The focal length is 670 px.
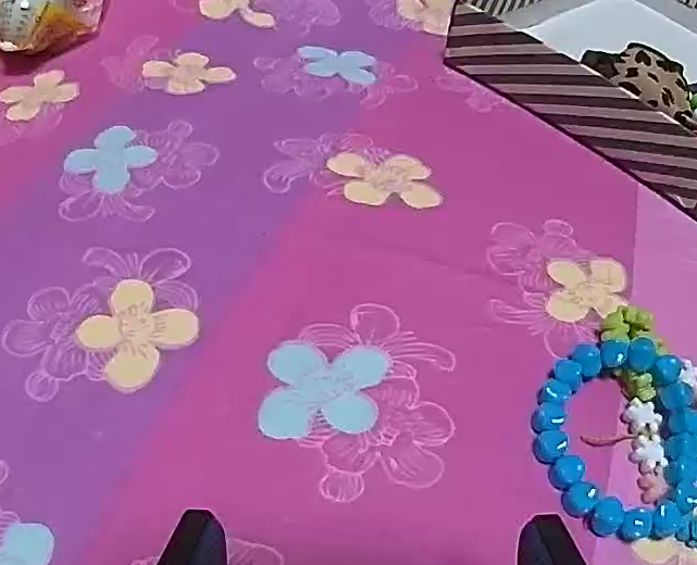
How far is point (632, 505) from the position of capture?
0.178m

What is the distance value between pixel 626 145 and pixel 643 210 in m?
0.031

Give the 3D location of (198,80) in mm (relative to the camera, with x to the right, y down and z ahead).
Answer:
(-70, -95, 299)

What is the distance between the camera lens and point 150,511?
164 millimetres

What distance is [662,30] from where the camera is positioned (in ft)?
1.344

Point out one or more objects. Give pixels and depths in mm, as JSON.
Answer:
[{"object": "striped jewelry box", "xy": [694, 172], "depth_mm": 260}]

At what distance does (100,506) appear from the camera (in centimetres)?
16.3

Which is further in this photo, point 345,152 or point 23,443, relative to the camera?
point 345,152

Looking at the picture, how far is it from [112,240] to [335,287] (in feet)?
0.265

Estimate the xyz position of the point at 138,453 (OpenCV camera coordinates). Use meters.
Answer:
(-0.058, 0.046, 0.175)

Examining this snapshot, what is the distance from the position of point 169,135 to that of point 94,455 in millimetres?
147

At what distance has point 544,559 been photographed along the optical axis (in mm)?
99

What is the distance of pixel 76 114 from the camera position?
276mm

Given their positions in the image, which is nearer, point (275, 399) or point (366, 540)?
point (366, 540)

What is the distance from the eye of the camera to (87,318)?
204 mm

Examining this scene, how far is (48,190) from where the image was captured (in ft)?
0.795

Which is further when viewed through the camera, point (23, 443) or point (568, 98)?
point (568, 98)

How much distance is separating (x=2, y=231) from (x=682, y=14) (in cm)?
45.1
